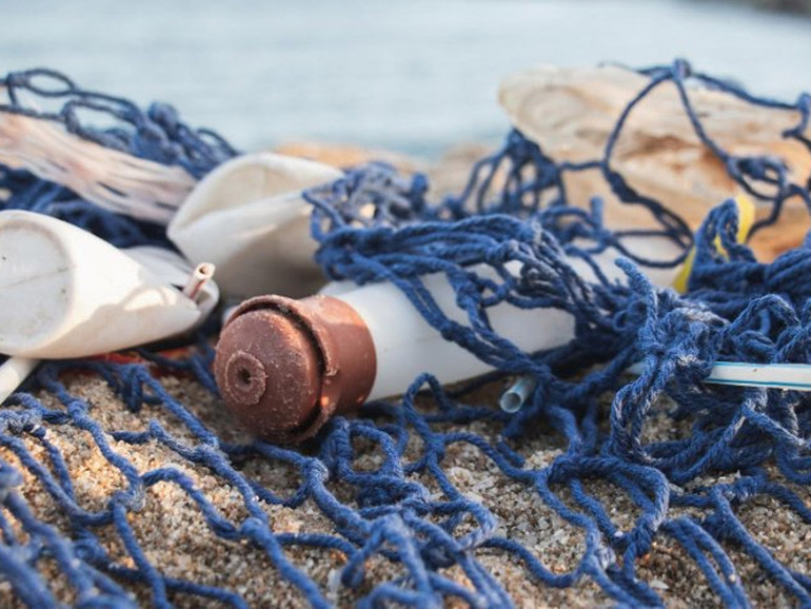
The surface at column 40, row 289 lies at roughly 36.6 cm from the camera.
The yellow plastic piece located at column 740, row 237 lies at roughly 43.0 cm from the camera.
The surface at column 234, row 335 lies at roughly 36.3 cm from the camera.
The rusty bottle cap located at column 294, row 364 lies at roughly 35.6 cm from the camera.
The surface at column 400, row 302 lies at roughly 39.5 cm from the camera.
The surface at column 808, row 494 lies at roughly 35.0 cm from the camera.
